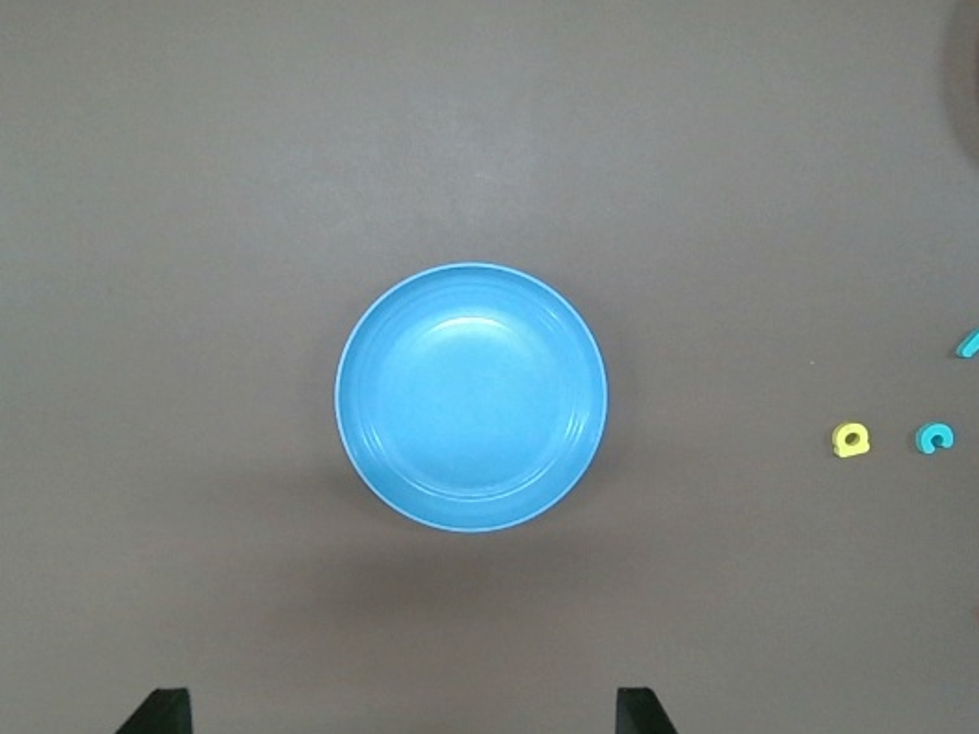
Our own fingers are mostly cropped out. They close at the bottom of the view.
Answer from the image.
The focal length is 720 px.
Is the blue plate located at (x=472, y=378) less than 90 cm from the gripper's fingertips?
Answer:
yep
